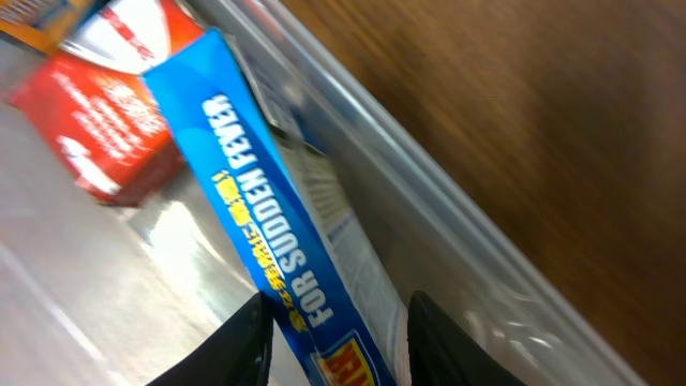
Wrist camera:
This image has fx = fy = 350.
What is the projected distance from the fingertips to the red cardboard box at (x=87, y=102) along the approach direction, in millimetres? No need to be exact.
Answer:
81
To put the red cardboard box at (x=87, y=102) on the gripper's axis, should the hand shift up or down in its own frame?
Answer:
up
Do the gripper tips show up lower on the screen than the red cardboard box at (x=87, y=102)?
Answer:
yes
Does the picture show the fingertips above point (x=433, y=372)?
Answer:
yes
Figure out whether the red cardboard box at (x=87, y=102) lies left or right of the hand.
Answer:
left
